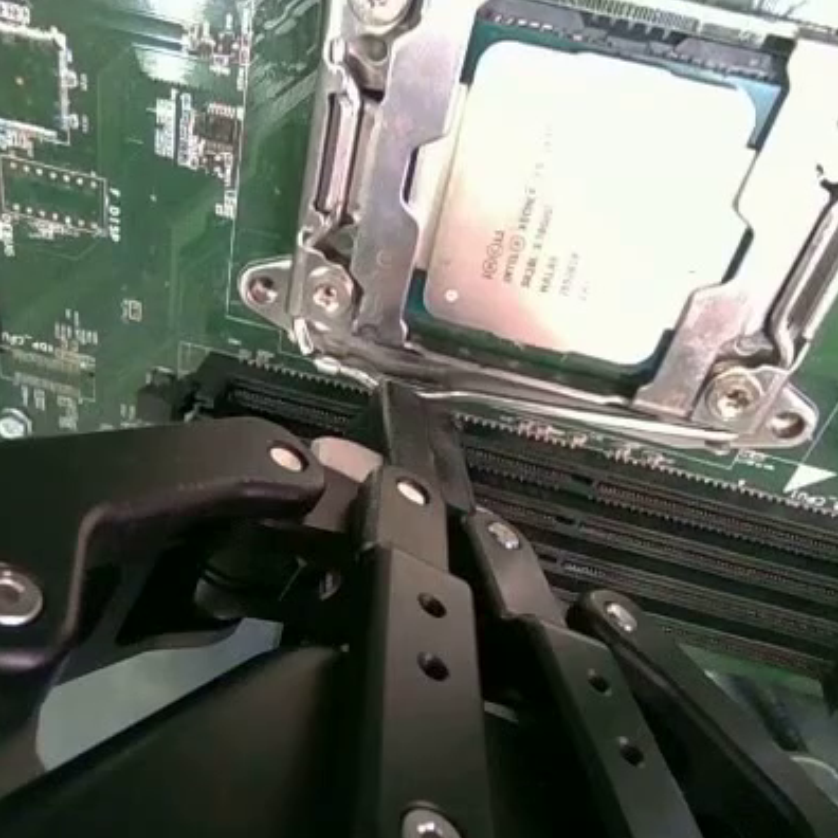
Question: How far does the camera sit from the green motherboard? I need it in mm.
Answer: 147 mm

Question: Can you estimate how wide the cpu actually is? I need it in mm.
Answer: 44 mm

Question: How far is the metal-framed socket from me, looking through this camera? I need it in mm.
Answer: 130 mm

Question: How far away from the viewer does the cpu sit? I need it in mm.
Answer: 123 mm

